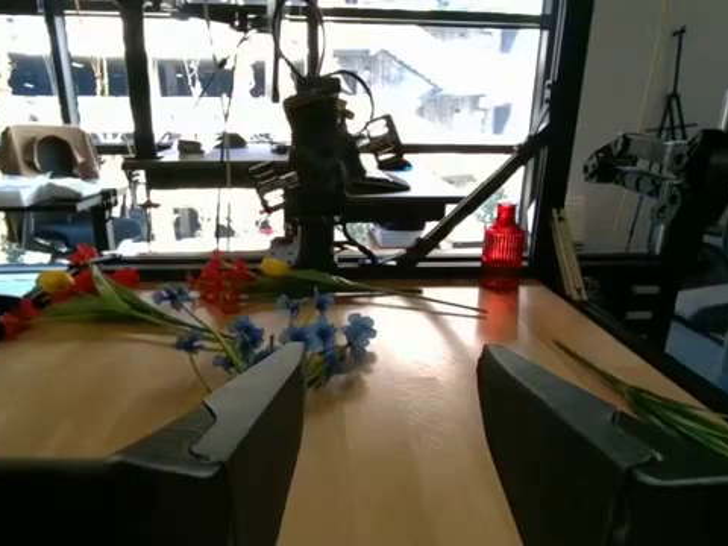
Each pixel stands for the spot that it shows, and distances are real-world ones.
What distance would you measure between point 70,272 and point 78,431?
0.315m

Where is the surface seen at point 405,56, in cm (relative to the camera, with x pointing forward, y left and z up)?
(330.0, -27.7, 144.8)

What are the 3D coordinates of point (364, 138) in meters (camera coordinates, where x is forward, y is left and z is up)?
(0.609, 0.000, 0.166)

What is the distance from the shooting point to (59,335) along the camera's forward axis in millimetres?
549

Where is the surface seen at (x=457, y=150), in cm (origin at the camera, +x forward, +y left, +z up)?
(349.6, -65.6, 86.2)

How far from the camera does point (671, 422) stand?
1.357 ft

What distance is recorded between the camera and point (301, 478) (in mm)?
352

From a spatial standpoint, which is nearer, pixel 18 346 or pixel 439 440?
pixel 439 440

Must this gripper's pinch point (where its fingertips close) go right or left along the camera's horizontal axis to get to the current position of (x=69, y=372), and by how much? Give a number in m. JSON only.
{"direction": "left", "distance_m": 0.300}

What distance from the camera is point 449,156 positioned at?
3481 millimetres

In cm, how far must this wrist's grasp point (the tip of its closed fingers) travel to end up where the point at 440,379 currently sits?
39.5

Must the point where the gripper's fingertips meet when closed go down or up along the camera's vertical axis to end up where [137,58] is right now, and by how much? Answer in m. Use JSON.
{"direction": "up", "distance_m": 0.482}

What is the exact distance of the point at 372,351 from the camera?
0.545m

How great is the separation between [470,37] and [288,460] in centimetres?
366.8

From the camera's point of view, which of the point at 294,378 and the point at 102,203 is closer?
the point at 294,378

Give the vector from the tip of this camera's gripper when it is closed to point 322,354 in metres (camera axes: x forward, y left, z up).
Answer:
(0.388, 0.050, -0.063)

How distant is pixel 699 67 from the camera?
10.329ft

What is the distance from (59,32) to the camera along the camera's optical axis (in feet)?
9.502

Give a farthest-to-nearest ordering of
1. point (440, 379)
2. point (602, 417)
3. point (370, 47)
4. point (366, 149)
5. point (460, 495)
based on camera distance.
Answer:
1. point (370, 47)
2. point (366, 149)
3. point (440, 379)
4. point (460, 495)
5. point (602, 417)

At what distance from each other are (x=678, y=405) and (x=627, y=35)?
3497 millimetres

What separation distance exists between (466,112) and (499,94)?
10.15 inches

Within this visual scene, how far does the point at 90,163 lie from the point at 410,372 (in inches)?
121.90

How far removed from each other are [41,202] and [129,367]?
1.647m

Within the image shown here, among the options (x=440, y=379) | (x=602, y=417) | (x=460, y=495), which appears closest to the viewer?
(x=602, y=417)

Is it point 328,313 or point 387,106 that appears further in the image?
point 387,106

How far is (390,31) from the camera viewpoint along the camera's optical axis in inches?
127.58

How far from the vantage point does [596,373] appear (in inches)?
19.99
